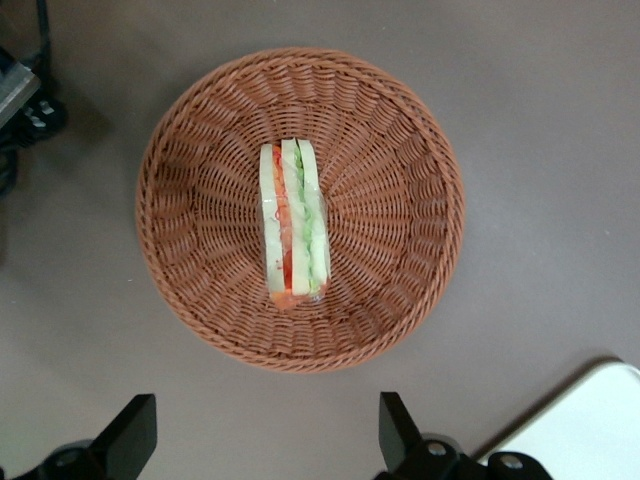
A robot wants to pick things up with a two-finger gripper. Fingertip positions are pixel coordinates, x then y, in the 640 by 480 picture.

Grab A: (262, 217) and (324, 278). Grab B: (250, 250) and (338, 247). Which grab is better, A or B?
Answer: B

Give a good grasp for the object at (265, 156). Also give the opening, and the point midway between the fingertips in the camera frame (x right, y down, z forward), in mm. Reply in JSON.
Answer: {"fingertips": [[245, 242], [345, 228]], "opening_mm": 80, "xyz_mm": [-22, -8, 307]}

